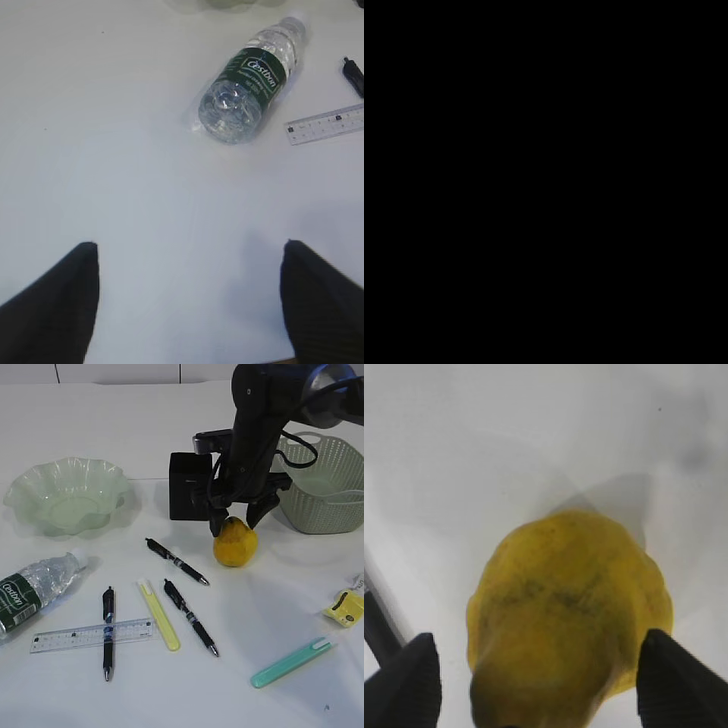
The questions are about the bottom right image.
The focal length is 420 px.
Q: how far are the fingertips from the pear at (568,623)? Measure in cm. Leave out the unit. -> 1.4
